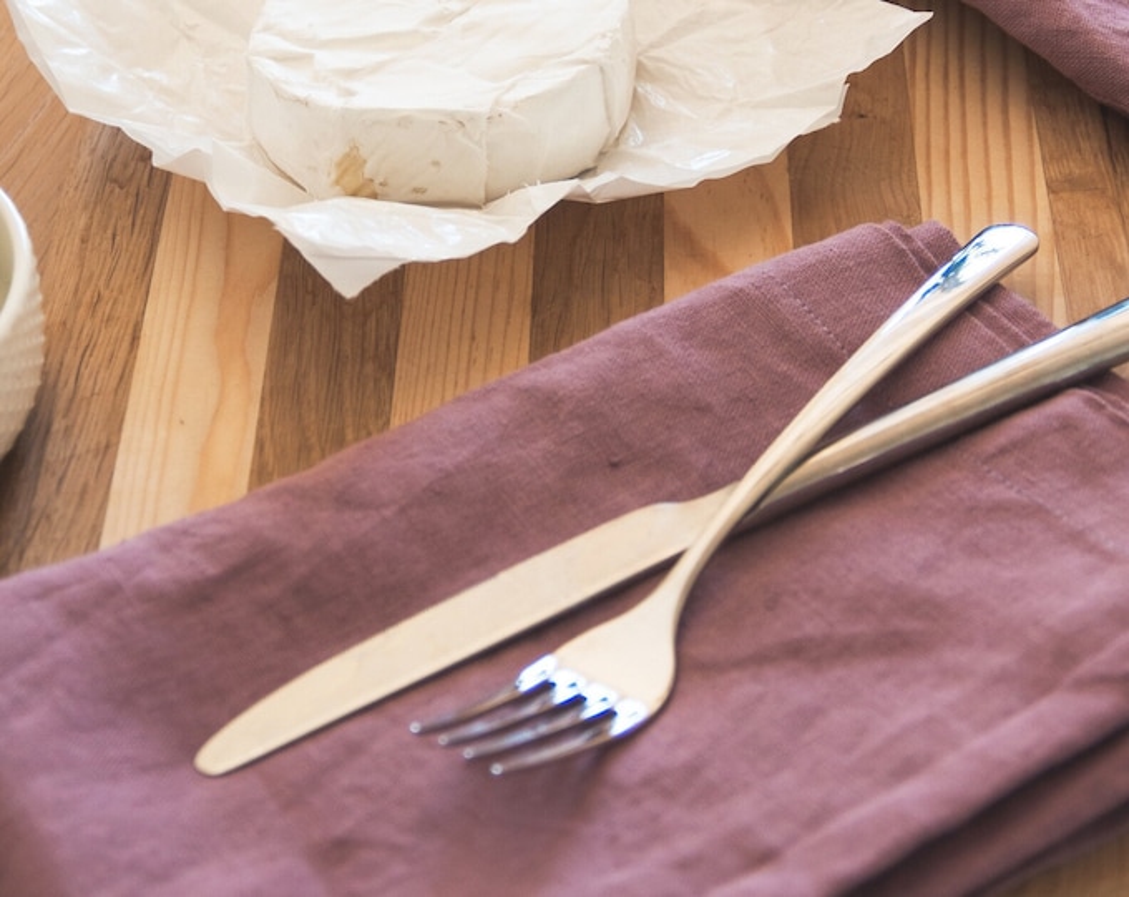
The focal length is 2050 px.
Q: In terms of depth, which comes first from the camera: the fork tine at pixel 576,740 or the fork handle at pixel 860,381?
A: The fork tine.
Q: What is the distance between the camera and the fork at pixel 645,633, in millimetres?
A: 461 mm.
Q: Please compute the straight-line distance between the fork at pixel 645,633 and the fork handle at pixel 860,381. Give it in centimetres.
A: 9.2 cm.
